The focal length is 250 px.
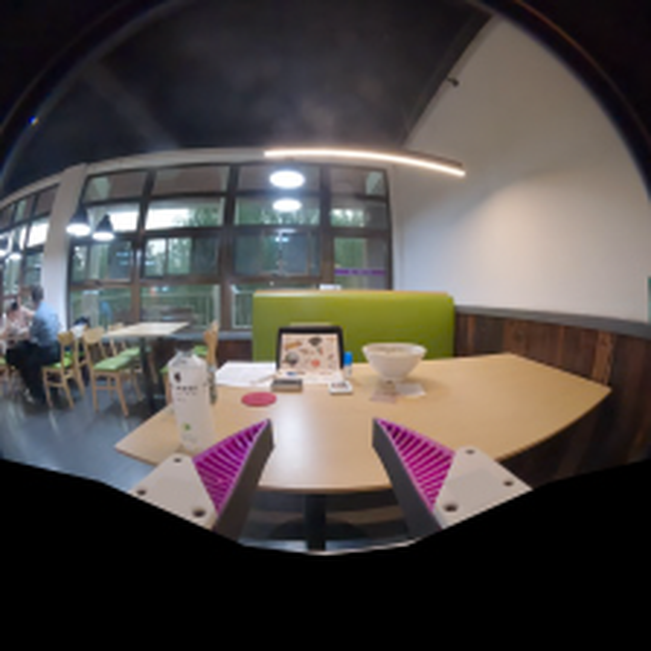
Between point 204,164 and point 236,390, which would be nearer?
point 236,390

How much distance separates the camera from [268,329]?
154.2 cm

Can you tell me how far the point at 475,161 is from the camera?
1.200 m

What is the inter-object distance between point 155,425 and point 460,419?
2.176 ft

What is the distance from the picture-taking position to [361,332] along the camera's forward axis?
1566mm

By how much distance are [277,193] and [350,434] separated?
326.0 centimetres

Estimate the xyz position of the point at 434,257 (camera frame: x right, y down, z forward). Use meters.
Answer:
(0.902, -0.562, 1.951)

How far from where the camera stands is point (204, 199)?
2787 mm

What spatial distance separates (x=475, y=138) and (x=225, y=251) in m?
2.956

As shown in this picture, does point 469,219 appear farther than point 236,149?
No

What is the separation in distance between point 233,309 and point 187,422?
2.875m

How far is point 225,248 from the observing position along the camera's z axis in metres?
2.944

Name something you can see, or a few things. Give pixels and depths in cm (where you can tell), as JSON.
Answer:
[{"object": "white bowl", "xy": [393, 364], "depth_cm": 71.8}, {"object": "seated person", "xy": [24, 344]}, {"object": "clear plastic bottle", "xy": [193, 399]}, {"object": "light wooden table", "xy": [350, 428], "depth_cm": 48.0}]

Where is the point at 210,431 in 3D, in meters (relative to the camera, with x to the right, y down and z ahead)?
(-0.202, 0.187, 0.380)

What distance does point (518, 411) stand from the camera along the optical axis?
0.450m

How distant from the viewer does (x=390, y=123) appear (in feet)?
6.761

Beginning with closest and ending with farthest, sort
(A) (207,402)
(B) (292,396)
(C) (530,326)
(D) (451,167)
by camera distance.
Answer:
(A) (207,402)
(B) (292,396)
(C) (530,326)
(D) (451,167)

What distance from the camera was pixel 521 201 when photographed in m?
0.887
